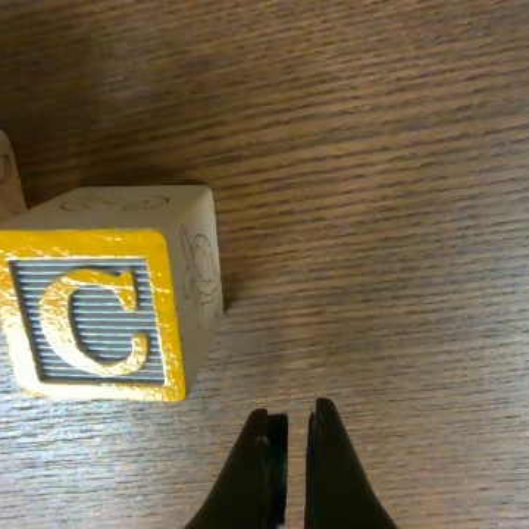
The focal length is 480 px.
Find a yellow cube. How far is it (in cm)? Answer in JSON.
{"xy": [105, 262], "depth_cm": 7.1}
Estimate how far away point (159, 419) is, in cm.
11.9
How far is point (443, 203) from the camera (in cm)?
9.2
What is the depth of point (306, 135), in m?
0.09
